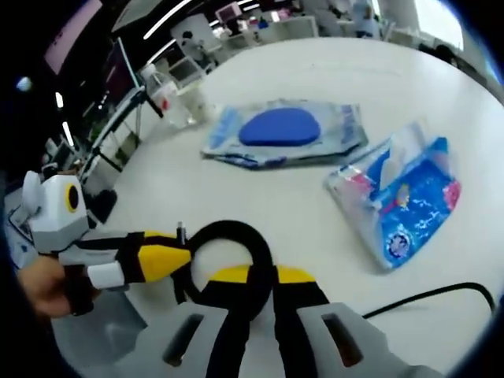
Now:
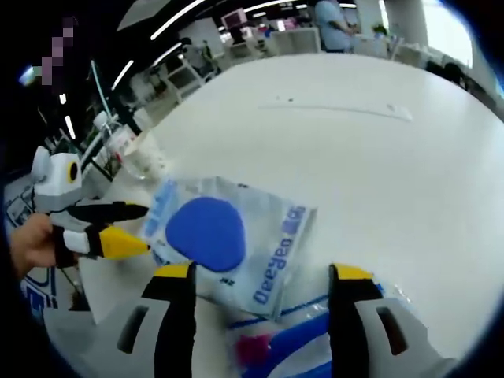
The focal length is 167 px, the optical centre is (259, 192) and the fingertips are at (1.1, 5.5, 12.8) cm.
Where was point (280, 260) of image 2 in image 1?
[350, 122]
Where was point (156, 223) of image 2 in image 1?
[222, 138]
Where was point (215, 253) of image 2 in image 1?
[295, 134]
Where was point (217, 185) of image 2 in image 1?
[281, 102]
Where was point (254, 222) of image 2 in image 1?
[321, 114]
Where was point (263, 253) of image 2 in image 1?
[335, 125]
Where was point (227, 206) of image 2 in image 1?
[296, 110]
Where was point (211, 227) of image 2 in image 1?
[287, 121]
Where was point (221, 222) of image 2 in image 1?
[294, 118]
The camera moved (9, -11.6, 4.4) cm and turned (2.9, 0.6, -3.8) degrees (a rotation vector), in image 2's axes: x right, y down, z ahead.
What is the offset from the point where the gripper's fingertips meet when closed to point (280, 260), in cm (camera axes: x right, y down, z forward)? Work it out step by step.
In image 1: (350, 122)
Lens distortion: too large to triangulate
Depth ≈ 11.8 cm
Right of the camera ≈ 1.6 cm
Down from the camera ≈ 5.1 cm
Offset = (right, down, depth) - fingertips = (1.6, 5.1, 11.8) - (1.1, 5.5, 12.8) = (0.5, -0.4, -1.0) cm
Between the fingers? yes
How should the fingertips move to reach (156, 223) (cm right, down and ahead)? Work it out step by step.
In image 1: (222, 138)
Lens distortion: too large to triangulate
Depth ≈ 19.8 cm
Right of the camera ≈ -14.4 cm
Down from the camera ≈ 4.3 cm
Offset = (right, down, depth) - fingertips = (-14.4, 4.3, 19.8) - (1.1, 5.5, 12.8) = (-15.5, -1.2, 7.0) cm
Between the fingers? no
